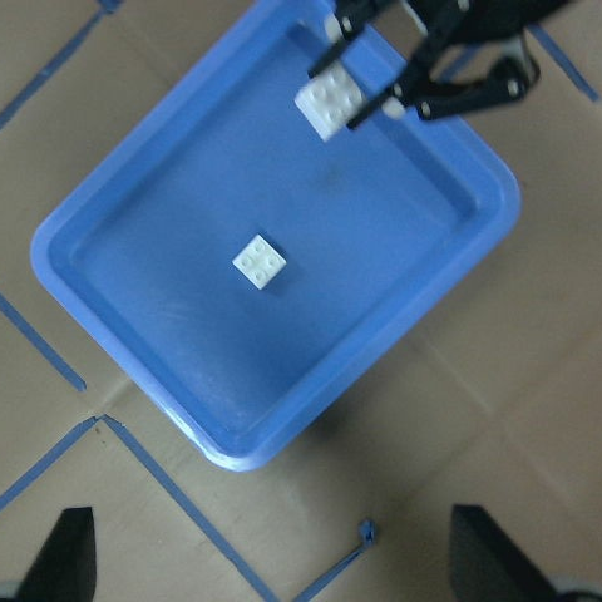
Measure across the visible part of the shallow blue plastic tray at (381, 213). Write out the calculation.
True span ~ 26.8 cm
Opposite edges: (155, 109), (390, 345)
Span in pixels = sqrt((390 - 155)**2 + (345 - 109)**2) = 333 px
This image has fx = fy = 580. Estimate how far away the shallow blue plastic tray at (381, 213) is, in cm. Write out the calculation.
Depth = focal length * true span / span in pixels = 580 * 26.8 / 333 = 46.7 cm
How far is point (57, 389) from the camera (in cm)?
50.8
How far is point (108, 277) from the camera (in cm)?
50.2
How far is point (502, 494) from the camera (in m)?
0.500
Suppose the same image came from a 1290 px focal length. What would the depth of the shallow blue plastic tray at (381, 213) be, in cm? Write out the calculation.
Depth = focal length * true span / span in pixels = 1290 * 26.8 / 333 = 103.8 cm
